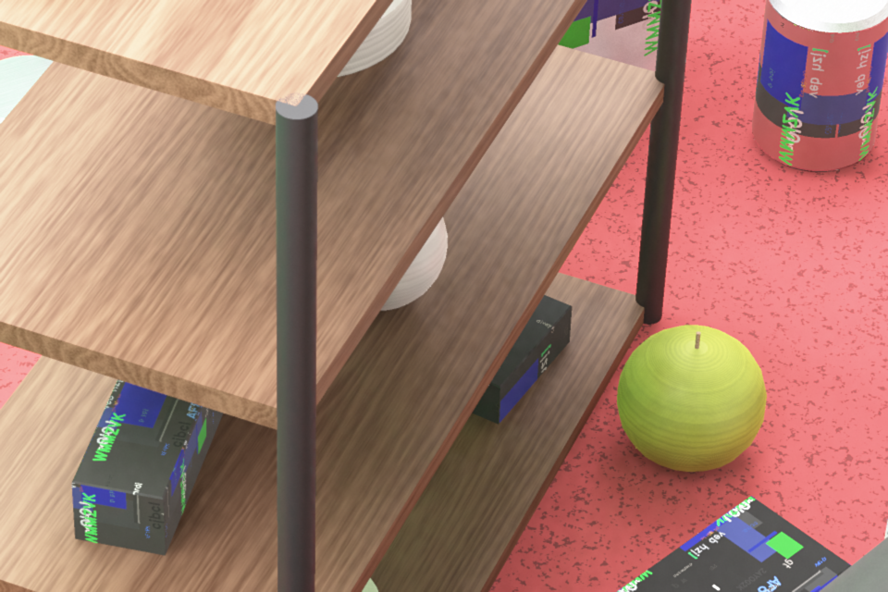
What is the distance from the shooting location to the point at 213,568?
1536 millimetres

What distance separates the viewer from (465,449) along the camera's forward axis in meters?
1.826

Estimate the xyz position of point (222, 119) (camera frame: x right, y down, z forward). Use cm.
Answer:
(-9.9, -7.8, 152.5)

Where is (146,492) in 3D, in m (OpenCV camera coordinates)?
(-0.132, 0.087, 1.519)

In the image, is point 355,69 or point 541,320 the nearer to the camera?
point 355,69

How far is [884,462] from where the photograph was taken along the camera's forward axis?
1846 millimetres

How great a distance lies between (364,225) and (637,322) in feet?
1.516

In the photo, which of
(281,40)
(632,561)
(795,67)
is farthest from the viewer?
(795,67)

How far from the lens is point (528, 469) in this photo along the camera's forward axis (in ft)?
5.958

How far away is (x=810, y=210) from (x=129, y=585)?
2.036 feet

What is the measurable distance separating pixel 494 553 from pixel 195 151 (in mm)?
353

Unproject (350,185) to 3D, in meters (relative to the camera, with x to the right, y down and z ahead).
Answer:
(-0.041, -0.048, 1.493)

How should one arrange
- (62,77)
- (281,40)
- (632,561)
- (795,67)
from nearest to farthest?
1. (281,40)
2. (62,77)
3. (632,561)
4. (795,67)

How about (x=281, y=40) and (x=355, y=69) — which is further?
(x=355, y=69)

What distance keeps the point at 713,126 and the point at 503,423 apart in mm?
306

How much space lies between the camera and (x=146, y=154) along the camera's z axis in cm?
150.5

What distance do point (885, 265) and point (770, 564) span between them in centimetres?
33.6

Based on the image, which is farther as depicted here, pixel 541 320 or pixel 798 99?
pixel 798 99

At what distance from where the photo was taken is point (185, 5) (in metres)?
1.325

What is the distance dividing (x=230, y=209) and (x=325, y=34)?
183 millimetres

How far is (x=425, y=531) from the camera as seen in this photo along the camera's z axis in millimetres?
1779

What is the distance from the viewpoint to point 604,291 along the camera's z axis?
192.6 centimetres

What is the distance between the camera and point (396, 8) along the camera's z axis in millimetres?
1553
